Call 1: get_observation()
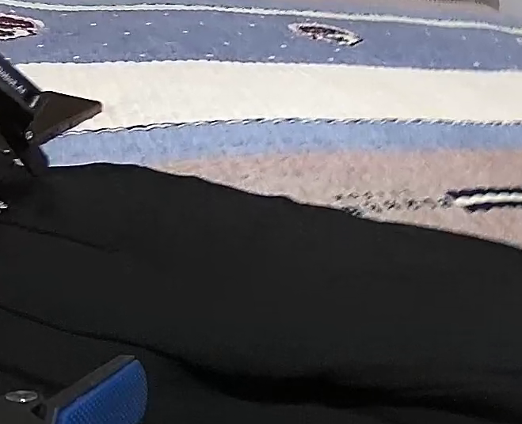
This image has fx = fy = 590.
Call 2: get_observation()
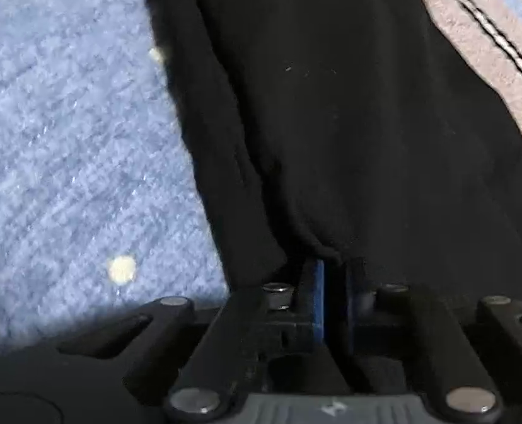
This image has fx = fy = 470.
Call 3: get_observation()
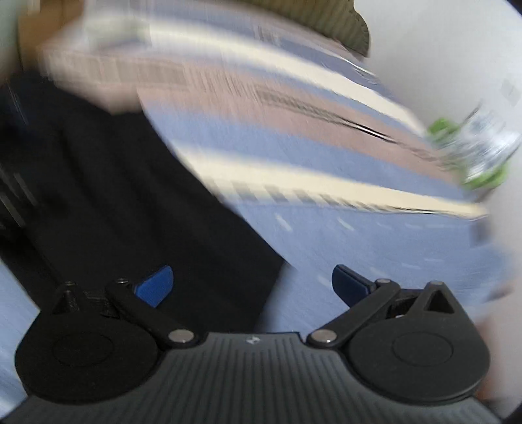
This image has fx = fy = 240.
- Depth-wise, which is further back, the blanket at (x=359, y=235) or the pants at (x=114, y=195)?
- the blanket
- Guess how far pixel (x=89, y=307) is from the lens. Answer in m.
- approximately 0.063 m
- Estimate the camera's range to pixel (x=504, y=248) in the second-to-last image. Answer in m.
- approximately 0.200 m
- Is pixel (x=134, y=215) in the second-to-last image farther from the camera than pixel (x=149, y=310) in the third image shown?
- yes
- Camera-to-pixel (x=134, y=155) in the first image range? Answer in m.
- approximately 0.490 m
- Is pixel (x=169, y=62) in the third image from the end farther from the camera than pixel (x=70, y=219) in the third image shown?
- yes
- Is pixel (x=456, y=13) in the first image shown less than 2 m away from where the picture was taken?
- yes
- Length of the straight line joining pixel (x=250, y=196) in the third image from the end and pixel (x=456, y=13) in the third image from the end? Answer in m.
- approximately 1.239 m
